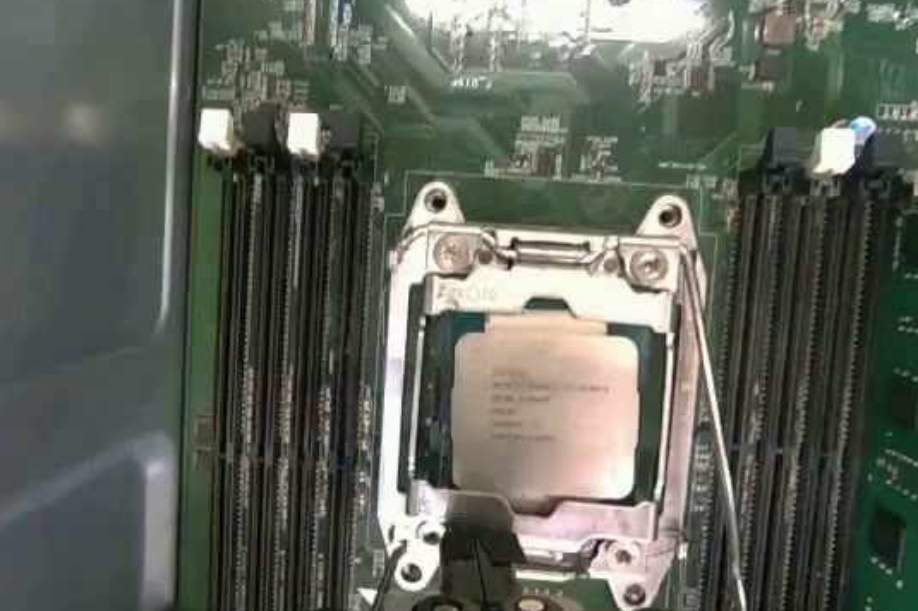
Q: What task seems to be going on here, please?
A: A gripper seems to be working on the processor socket of a computer, perhaps to fit or remove the processor.
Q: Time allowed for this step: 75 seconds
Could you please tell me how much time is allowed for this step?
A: The time allowed for this step is 75 seconds.
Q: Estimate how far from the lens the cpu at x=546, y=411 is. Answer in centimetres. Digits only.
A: 16.3
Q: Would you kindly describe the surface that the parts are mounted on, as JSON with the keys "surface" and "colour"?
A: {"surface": "circuit board", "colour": "green"}
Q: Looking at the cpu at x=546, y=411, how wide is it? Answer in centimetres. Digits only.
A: 4.4
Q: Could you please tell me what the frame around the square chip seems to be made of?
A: The frame seems to be made of shiny, silver-coloured metal.
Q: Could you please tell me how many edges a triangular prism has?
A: Nine edges
